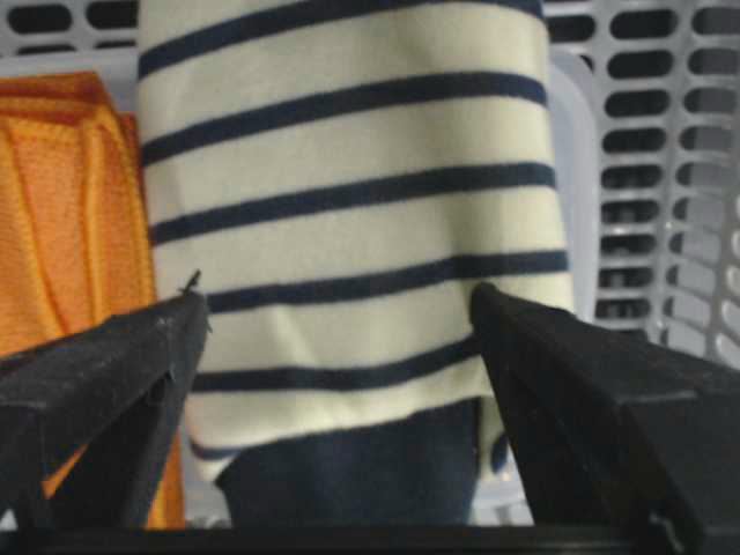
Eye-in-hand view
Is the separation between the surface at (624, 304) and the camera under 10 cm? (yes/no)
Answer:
No
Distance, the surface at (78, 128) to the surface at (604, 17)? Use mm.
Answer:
It comes to 196 mm.
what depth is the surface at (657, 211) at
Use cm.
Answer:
30.6 cm or so.
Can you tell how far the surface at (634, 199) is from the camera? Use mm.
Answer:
I'd say 304 mm.
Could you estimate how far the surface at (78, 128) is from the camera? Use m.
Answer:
The depth is 0.194 m.
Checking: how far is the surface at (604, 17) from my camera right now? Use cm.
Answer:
I'd say 27.8 cm.
